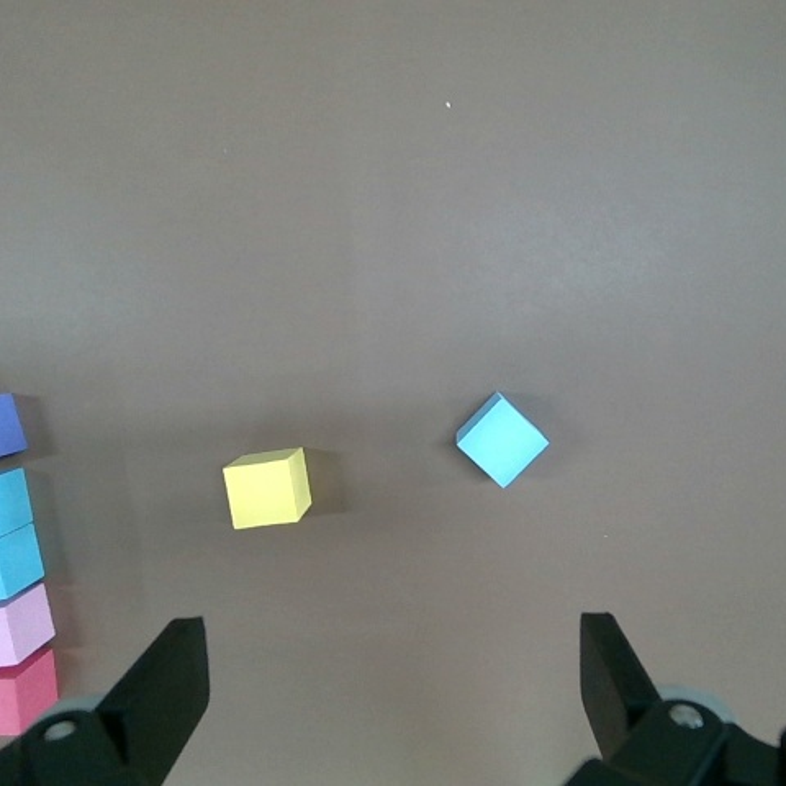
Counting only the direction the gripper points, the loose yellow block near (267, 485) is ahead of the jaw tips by forty-two centimetres.
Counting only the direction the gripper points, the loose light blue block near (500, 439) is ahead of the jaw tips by forty-one centimetres.
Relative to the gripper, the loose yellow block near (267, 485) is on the left.
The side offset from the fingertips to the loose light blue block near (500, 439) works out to seven centimetres to the right.
